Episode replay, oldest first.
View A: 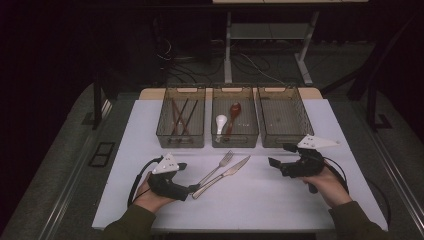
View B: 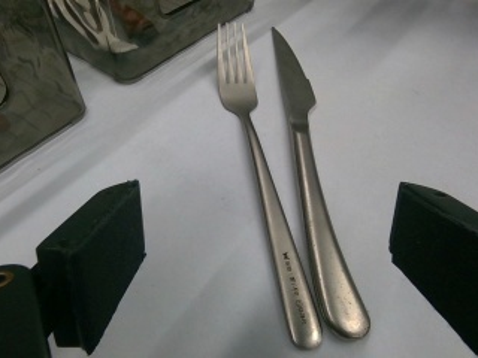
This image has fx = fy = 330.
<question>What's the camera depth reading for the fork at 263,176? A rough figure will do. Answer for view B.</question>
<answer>0.17 m</answer>
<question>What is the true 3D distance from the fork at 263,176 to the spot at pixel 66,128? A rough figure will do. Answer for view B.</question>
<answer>0.11 m</answer>
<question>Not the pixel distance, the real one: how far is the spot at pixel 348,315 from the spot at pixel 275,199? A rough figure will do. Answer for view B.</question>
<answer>0.06 m</answer>
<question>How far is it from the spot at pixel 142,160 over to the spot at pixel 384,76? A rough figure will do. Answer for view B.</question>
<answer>0.18 m</answer>
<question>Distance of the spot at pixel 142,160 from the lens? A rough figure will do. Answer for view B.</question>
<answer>0.17 m</answer>
